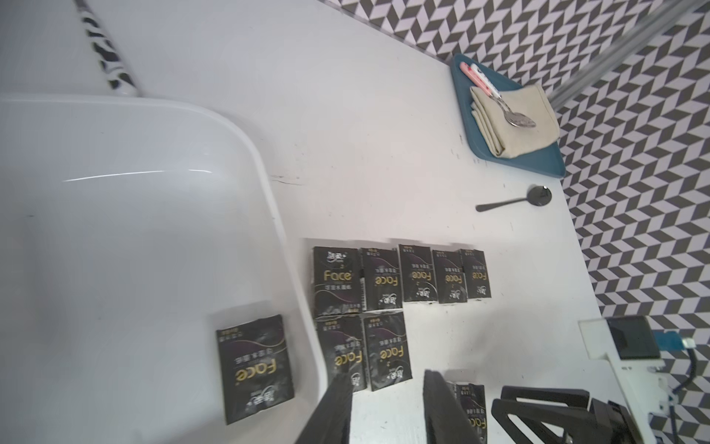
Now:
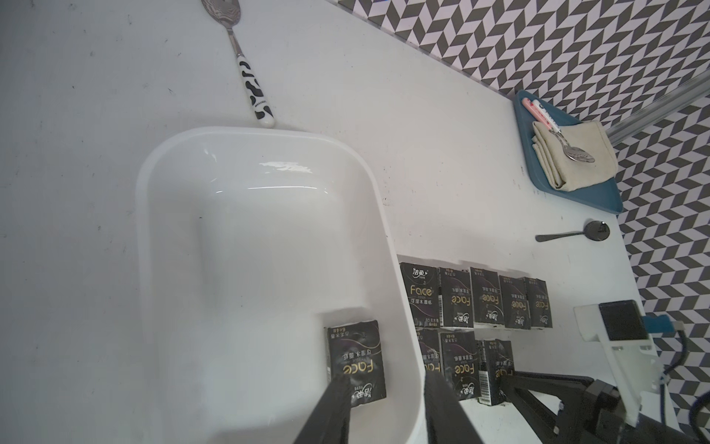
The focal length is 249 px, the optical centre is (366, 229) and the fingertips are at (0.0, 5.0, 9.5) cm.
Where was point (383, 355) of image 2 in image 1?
[290, 351]
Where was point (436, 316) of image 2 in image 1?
[357, 301]
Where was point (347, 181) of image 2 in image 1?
[230, 158]
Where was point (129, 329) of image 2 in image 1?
out of view
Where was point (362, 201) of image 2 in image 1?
[250, 180]
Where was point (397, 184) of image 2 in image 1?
[312, 160]
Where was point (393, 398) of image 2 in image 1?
[300, 397]
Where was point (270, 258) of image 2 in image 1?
[139, 257]
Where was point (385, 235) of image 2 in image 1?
[272, 217]
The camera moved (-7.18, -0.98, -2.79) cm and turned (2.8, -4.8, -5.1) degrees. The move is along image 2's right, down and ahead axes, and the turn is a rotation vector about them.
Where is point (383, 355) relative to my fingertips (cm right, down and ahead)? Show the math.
In image 1: (290, 351)
Lens distortion: small
Corrected for the turn = (290, 351) rotated by (-2.8, 4.8, 5.1) degrees = (300, 357)
Parallax in x = 300 − 383 = -83 px
Pixels from centre = 300 − 366 = -66 px
Depth = (focal length × move right − pixels from centre × move ahead) / parallax = (249 × (-7.18) − (-66) × (-2.79)) / (-83) = (-1787.82 − 184.14) / (-83) = -1971.96 / (-83) = 23.8 cm
Right of the camera ≈ 1.5 cm
Down from the camera ≈ 11.1 cm
From the fingertips = (right, down, depth) − fingertips = (1.5, 11.1, 23.8) − (0.0, 5.0, 9.5) = (1.5, 6.1, 14.3) cm
Between the fingers? no
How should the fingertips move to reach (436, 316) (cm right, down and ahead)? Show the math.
In image 1: (357, 301)
Lens distortion: small
Corrected for the turn = (357, 301) rotated by (-2.8, 4.8, 5.1) degrees = (371, 314)
Parallax in x = 371 − 436 = -65 px
Pixels from centre = 371 − 366 = 5 px
Depth = (focal length × move right − pixels from centre × move ahead) / parallax = (249 × (-7.18) − 5 × (-2.79)) / (-65) = (-1787.82 − (-13.95)) / (-65) = -1773.87 / (-65) = 27.3 cm
Right of the camera ≈ 7.7 cm
Down from the camera ≈ 8.9 cm
From the fingertips = (right, down, depth) − fingertips = (7.7, 8.9, 27.3) − (0.0, 5.0, 9.5) = (7.7, 3.9, 17.8) cm
Between the fingers? no
